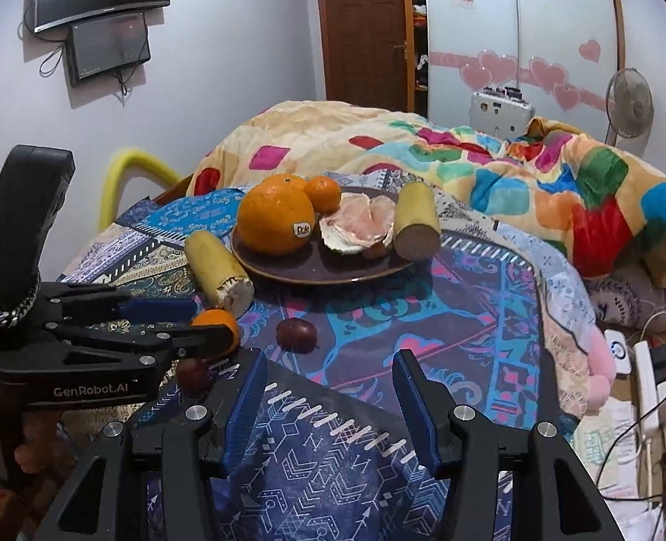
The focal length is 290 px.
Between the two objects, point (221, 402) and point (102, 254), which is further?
point (102, 254)

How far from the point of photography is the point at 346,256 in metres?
0.258

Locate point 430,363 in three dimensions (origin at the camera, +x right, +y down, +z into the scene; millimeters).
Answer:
(61, 57, 170)

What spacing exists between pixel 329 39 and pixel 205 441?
9.838ft

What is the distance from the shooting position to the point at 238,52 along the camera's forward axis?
4.795 ft

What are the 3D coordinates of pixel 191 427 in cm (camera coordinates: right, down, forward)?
(-3.8, 4.2, 6.4)

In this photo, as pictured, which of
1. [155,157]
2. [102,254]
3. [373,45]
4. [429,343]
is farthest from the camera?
[373,45]

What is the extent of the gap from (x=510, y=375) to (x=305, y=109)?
86.3 cm

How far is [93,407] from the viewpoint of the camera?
7.5 cm

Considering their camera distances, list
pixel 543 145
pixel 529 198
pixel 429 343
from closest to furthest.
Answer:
1. pixel 429 343
2. pixel 529 198
3. pixel 543 145

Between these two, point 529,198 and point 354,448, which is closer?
point 354,448

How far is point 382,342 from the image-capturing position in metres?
0.186

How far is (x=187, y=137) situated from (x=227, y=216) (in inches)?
53.94

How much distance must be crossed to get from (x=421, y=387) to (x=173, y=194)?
2.753 ft

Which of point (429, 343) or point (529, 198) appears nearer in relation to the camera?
point (429, 343)

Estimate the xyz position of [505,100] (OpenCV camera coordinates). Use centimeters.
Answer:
(95.6, -96.0, 121.8)

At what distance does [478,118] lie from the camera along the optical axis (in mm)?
1347

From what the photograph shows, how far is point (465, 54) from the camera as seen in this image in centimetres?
138.3

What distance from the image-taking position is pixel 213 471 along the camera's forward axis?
0.058 meters

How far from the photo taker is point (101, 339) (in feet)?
0.324

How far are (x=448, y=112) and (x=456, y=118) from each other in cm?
7.1

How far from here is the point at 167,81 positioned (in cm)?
109.3

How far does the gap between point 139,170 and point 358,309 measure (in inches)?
55.46
